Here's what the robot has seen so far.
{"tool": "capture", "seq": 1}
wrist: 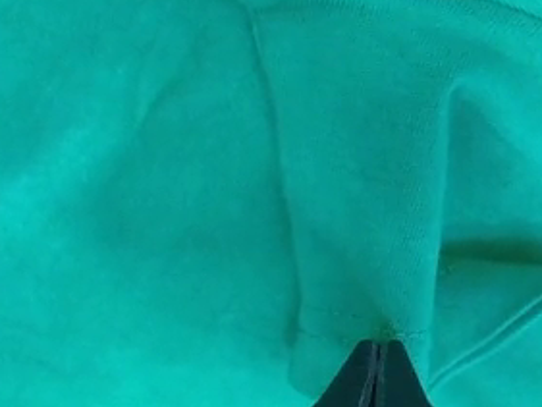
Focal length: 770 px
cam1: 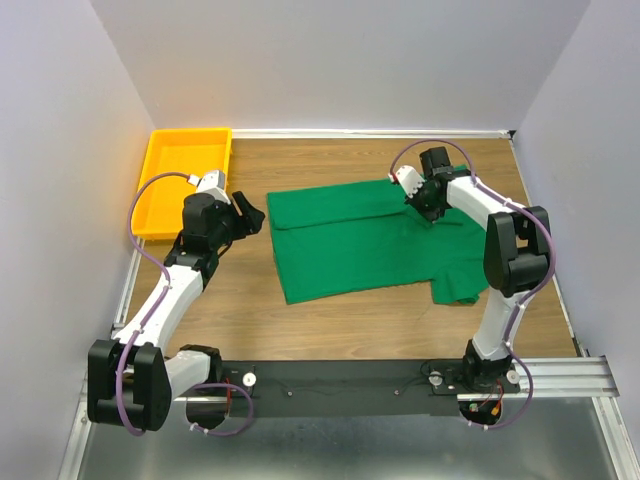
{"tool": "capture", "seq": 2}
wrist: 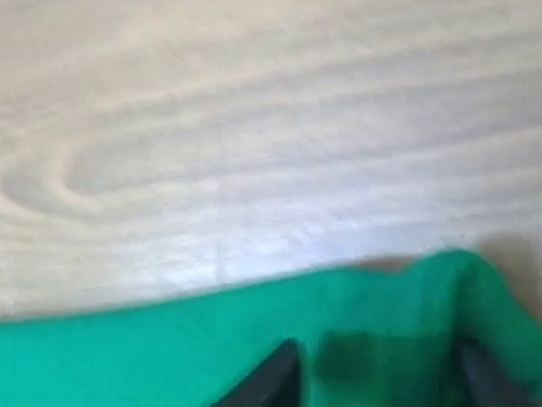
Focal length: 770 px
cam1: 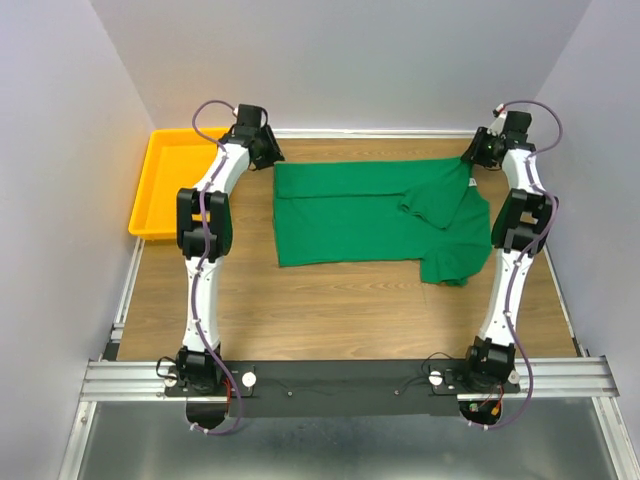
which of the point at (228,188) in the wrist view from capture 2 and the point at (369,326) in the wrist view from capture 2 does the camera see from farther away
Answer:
Of the pair the point at (228,188) in the wrist view from capture 2 and the point at (369,326) in the wrist view from capture 2, the one farther out is the point at (228,188) in the wrist view from capture 2.
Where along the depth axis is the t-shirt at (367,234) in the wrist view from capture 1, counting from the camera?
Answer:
The image puts the t-shirt at (367,234) in the wrist view from capture 1 at a depth of 144 mm.
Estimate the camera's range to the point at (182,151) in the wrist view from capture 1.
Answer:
The distance from the camera to the point at (182,151) in the wrist view from capture 1 comes out to 150 mm.
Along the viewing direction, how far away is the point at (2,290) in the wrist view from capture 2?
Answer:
The point at (2,290) in the wrist view from capture 2 has a depth from the camera of 224 mm.
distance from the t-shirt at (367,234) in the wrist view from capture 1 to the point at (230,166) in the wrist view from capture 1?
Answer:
A string stretched from the t-shirt at (367,234) in the wrist view from capture 1 to the point at (230,166) in the wrist view from capture 1 would measure 30 mm.
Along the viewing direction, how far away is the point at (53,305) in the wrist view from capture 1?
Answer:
The point at (53,305) in the wrist view from capture 1 has a depth from the camera of 160 mm.
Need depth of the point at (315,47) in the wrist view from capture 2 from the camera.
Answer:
As far as I can tell, the point at (315,47) in the wrist view from capture 2 is 177 mm from the camera.
